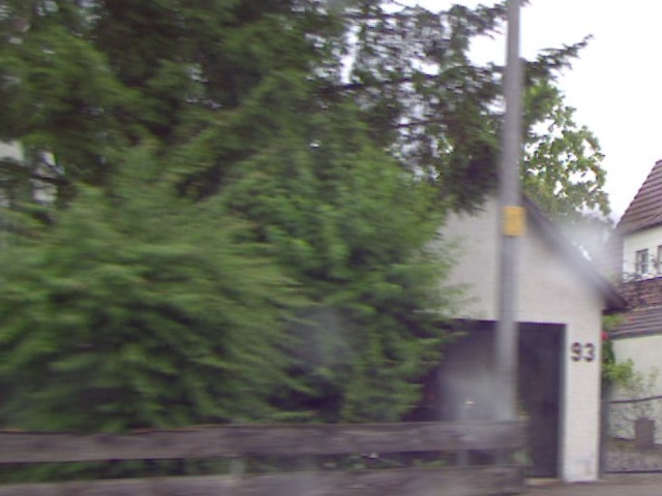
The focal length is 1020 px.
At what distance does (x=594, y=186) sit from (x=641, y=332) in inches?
976

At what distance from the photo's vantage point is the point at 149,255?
6.69 meters

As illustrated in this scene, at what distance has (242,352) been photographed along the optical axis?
6.88 meters

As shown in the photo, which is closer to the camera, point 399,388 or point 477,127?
point 399,388

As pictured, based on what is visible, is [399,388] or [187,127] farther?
[187,127]

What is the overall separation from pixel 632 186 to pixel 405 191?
1394 inches

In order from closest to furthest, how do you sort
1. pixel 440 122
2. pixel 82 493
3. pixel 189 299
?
pixel 82 493, pixel 189 299, pixel 440 122

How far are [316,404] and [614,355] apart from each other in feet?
51.2

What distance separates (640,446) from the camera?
16.6 meters

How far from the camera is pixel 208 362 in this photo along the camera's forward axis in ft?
22.5

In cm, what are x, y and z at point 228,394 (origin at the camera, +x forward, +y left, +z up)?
(688, 67, -94)

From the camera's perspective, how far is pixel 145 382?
6578 millimetres

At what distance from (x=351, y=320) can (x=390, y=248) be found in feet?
2.29

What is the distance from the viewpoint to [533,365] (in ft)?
44.6

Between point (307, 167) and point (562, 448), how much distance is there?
22.8 ft

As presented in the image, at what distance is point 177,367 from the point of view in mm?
6792

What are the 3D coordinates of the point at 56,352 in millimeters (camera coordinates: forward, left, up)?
(6637, 1693, -643)

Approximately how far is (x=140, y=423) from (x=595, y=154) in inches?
1592

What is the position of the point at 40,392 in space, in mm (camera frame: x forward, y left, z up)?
(6708, 1814, -893)

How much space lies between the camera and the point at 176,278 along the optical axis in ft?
21.8

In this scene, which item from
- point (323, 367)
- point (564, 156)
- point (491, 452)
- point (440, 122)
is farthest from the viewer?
point (564, 156)

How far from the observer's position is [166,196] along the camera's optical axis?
676 cm

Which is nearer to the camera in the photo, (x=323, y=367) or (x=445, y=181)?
(x=323, y=367)
